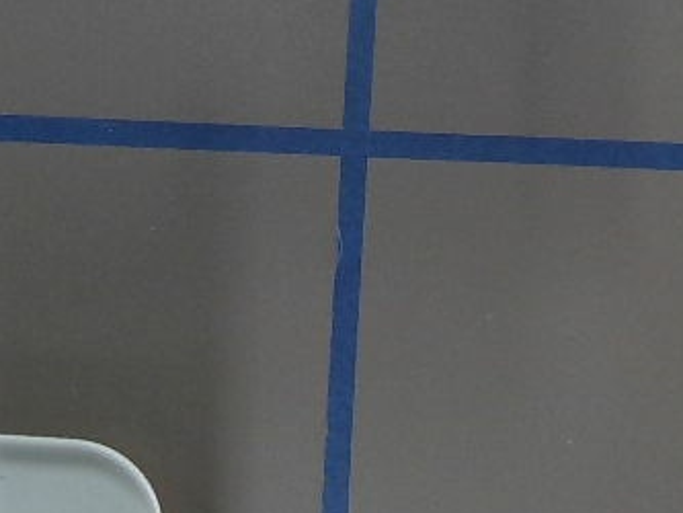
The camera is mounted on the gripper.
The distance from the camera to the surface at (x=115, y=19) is 14.3 inches.
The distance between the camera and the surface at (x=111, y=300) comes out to 14.1 inches.
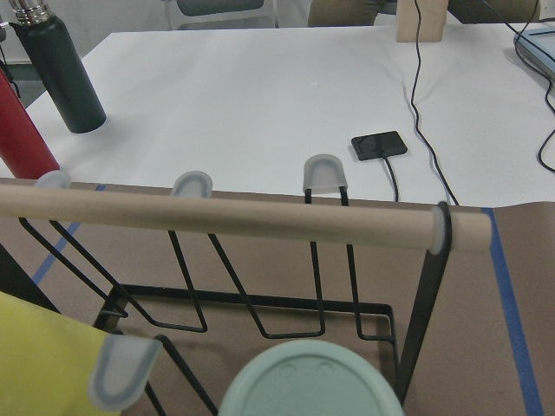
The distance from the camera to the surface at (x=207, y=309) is 13.0 inches.
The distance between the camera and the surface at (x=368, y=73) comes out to 31.0 inches.
